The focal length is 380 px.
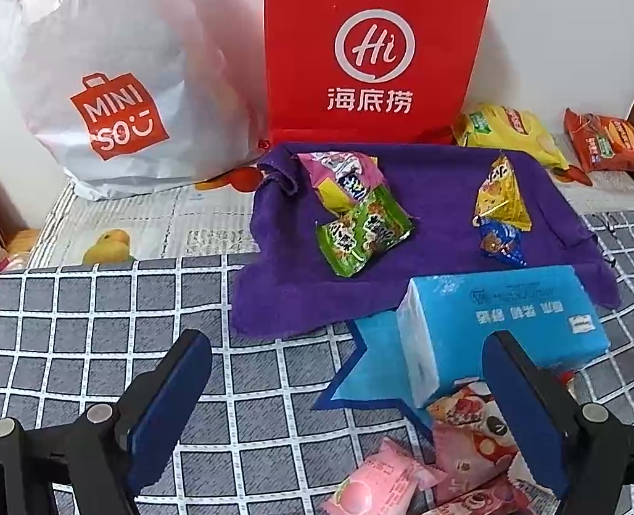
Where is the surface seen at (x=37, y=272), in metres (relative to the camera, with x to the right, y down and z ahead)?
(-0.276, 0.020, 0.300)

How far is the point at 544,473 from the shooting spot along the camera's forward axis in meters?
0.062

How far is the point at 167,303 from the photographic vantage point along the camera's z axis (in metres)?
0.311

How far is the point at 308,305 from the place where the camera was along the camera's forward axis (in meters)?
0.281

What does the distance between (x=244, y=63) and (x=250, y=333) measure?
0.340 metres

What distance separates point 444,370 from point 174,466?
0.195 m

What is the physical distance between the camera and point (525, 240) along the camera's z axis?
37.0 cm

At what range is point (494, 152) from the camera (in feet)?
1.416

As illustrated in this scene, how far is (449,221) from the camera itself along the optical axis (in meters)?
0.385

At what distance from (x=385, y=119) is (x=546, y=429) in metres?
0.394

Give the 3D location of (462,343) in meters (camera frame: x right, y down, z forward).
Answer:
(0.095, 0.058, 0.233)

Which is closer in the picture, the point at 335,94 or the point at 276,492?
the point at 276,492

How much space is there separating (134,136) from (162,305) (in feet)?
0.581

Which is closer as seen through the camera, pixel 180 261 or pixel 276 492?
pixel 276 492

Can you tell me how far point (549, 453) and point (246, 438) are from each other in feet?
0.731

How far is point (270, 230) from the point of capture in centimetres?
32.9

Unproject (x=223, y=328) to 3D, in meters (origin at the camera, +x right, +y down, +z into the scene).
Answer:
(-0.076, 0.058, 0.299)

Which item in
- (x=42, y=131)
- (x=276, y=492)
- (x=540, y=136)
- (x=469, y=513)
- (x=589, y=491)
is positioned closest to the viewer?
(x=589, y=491)

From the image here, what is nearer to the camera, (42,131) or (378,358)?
(378,358)

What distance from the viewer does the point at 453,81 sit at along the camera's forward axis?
1.210ft

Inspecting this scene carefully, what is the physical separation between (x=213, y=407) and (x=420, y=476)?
15.1 centimetres

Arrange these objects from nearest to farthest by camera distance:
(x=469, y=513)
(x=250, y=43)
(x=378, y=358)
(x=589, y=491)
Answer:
(x=589, y=491) → (x=469, y=513) → (x=378, y=358) → (x=250, y=43)

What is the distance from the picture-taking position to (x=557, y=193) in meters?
0.384
